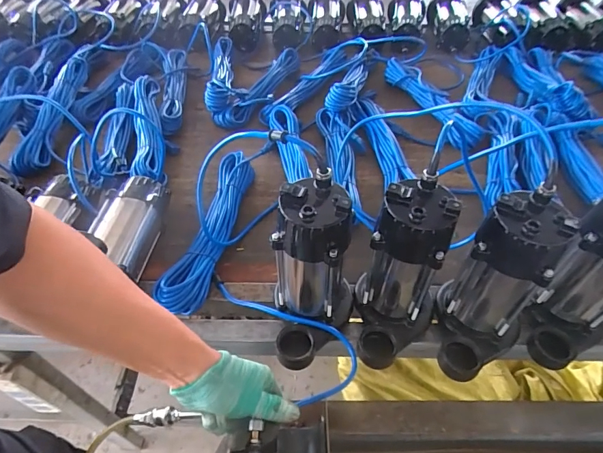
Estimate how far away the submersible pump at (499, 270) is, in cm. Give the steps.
Edge pixels: (552, 187), (448, 375)
True size ≈ 27.4 cm
Size in pixels = sqrt((552 - 448)^2 + (375 - 187)^2) = 215 px
Focal length ≈ 390 px
Distance = focal length * true size / size in pixels = 390 * 27.4 / 215 = 49.7 cm
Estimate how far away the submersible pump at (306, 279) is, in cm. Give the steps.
Edge pixels: (306, 178), (305, 368)
True size ≈ 24.9 cm
Size in pixels = sqrt((306 - 305)^2 + (368 - 178)^2) = 190 px
Distance = focal length * true size / size in pixels = 390 * 24.9 / 190 = 51.1 cm
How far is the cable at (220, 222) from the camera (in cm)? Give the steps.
Edge pixels: (249, 162), (170, 311)
True size ≈ 30.1 cm
Size in pixels = sqrt((249 - 170)^2 + (311 - 162)^2) = 169 px
Distance = focal length * true size / size in pixels = 390 * 30.1 / 169 = 69.5 cm
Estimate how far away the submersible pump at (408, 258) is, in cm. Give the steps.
Edge pixels: (427, 170), (372, 368)
True size ≈ 26.4 cm
Size in pixels = sqrt((427 - 372)^2 + (368 - 170)^2) = 205 px
Distance = focal length * true size / size in pixels = 390 * 26.4 / 205 = 50.2 cm
